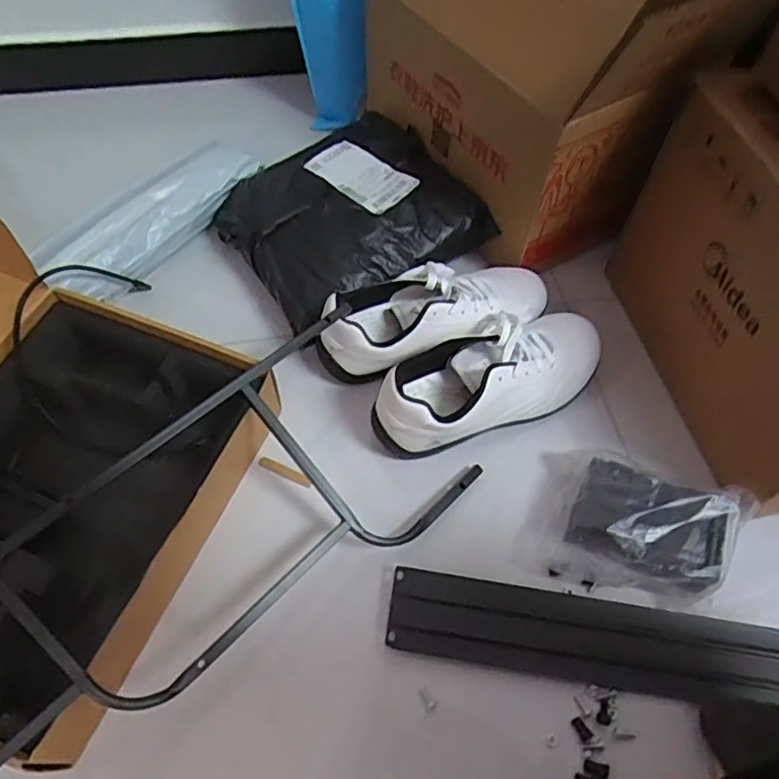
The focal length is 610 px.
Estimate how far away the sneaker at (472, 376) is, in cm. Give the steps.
Opposite edges: (371, 421), (601, 344)
True size parallel to the image plane ≈ 24.9 cm
Size in the image = √((601 − 371)² + (421 − 344)²) = 243 px
Distance = focal length × true size / size in the image = 610 × 24.9 / 243 = 62.5 cm
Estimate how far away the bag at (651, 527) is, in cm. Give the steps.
Opposite edges: (535, 501), (732, 558)
True size parallel to the image plane ≈ 18.8 cm
Size in the image = √((732 − 535)² + (558 − 501)²) = 205 px
Distance = focal length × true size / size in the image = 610 × 18.8 / 205 = 55.9 cm
